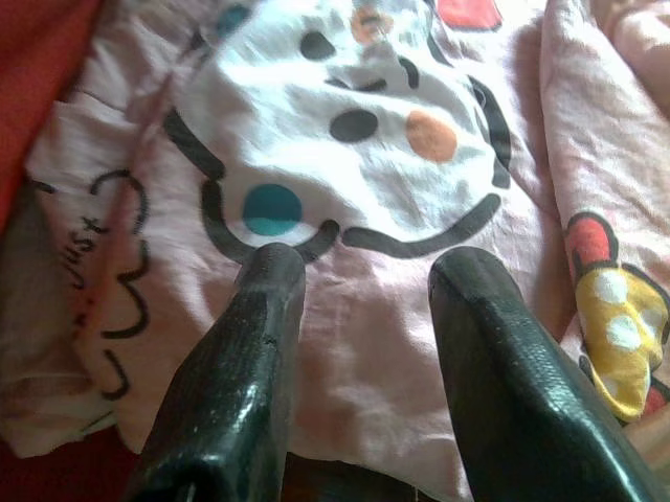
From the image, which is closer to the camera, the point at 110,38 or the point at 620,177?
the point at 620,177

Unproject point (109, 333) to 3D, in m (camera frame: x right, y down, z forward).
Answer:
(-0.106, 0.038, 0.198)

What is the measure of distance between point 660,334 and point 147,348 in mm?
224

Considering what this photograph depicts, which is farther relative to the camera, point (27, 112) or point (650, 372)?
point (27, 112)

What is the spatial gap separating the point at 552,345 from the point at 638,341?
5.43 inches

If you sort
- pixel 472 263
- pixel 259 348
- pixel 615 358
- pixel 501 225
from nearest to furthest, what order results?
pixel 259 348
pixel 472 263
pixel 615 358
pixel 501 225

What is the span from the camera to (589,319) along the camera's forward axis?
170mm

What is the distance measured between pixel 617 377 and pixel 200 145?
0.197m

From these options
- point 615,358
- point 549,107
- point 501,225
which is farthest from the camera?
point 549,107

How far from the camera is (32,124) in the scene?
0.714ft

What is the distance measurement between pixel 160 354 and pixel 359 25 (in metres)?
0.201

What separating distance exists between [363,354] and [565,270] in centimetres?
10.3

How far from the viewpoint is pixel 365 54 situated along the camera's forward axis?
8.91 inches

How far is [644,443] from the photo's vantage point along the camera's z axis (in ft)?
0.584

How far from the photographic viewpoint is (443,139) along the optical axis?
0.210 meters

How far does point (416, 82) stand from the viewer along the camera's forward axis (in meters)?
0.224

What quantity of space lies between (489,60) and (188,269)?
213 mm

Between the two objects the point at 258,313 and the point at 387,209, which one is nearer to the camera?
the point at 258,313

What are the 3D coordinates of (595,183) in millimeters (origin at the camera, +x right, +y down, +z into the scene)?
(124, -33, 200)

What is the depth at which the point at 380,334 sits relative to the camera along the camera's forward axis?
0.173 metres

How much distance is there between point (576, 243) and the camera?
18.7 cm

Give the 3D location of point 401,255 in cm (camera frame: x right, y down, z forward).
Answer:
(2.8, 0.2, 18.3)

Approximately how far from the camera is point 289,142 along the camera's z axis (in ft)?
0.635
